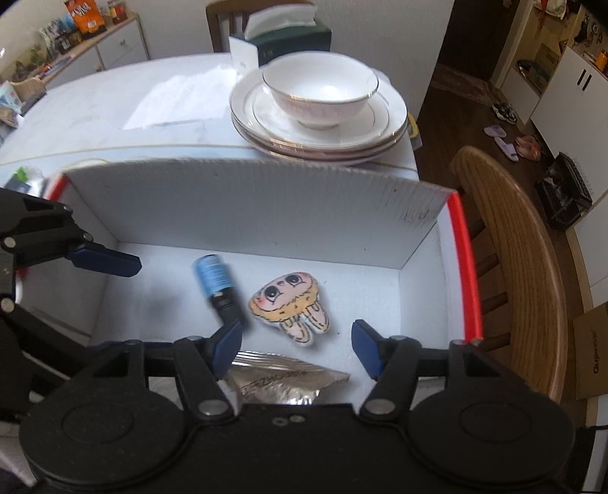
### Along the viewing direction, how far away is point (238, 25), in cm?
84 centimetres

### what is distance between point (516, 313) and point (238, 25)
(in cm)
127 centimetres

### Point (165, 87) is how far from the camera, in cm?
38 centimetres

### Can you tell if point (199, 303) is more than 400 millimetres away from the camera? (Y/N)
N

